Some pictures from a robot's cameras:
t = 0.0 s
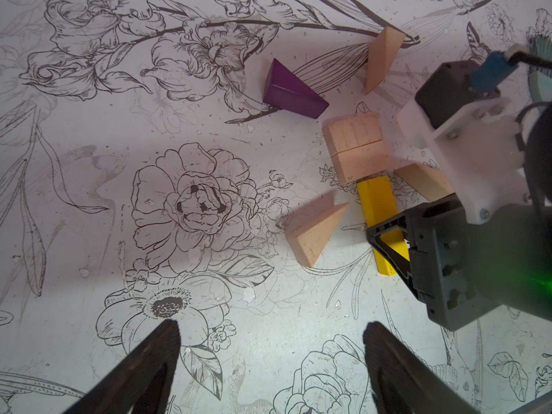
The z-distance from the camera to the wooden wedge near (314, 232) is 8 inches.
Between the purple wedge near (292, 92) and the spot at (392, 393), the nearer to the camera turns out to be the spot at (392, 393).
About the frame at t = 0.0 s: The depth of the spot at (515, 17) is 14 inches.
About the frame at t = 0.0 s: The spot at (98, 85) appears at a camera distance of 8 inches.
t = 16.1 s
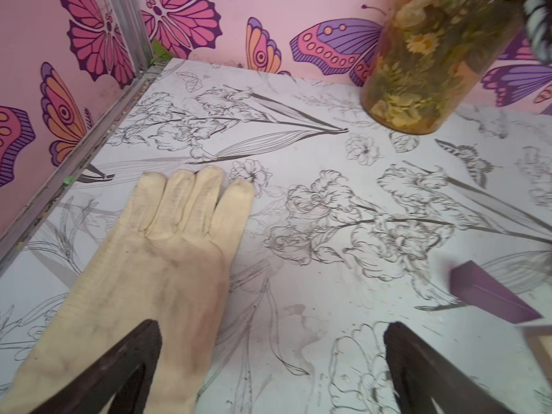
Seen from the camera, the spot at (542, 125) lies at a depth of 17 inches.
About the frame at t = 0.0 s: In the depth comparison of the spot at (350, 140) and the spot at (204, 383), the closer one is the spot at (204, 383).
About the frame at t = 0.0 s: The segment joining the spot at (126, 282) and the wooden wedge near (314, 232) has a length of 6 inches.
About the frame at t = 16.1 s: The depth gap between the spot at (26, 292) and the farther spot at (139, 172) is 3 inches.
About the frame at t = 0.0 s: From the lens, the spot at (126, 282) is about 7 inches away.
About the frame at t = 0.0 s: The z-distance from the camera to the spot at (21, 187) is 7 inches.
